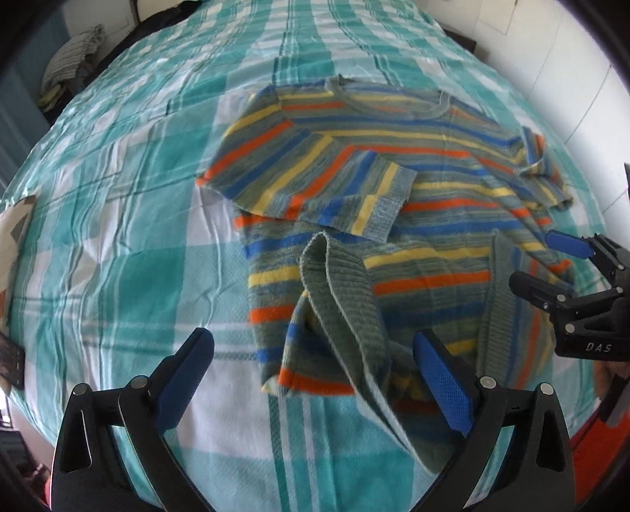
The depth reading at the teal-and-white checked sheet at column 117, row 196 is 8 inches.
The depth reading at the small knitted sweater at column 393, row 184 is 8 inches.
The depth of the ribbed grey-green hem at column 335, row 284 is 5 inches.
